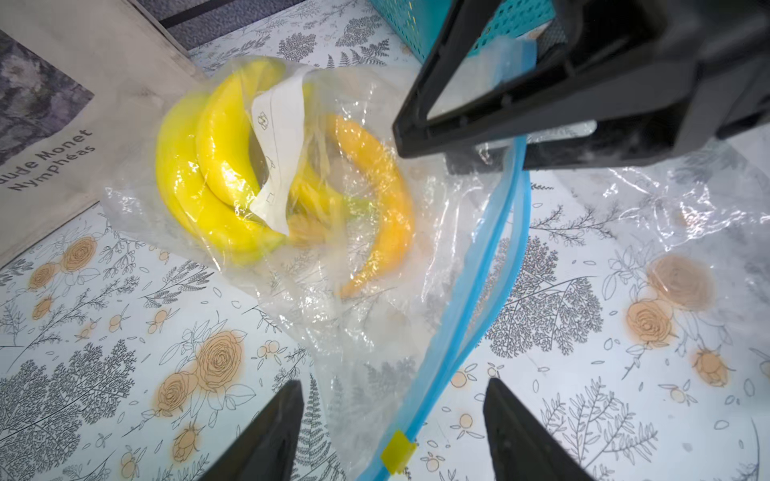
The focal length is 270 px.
- In the tool frame, what's the up/down move from the current aim to the white paper label at pixel column 279, row 106?
(1) up by 0.081 m
(2) down by 0.081 m
- 1
- The banana at pixel column 242, row 239 is to the right of the end effector, true?
(1) No
(2) Yes
- 1
- how far ahead along the gripper direction is the banana at pixel column 242, row 239
(1) 0.507 m
(2) 0.118 m
(3) 0.245 m
(4) 0.057 m
- 2
- Operator check: the white paper label at pixel column 279, row 106 left or right of TCP?
(1) left
(2) right
- 1
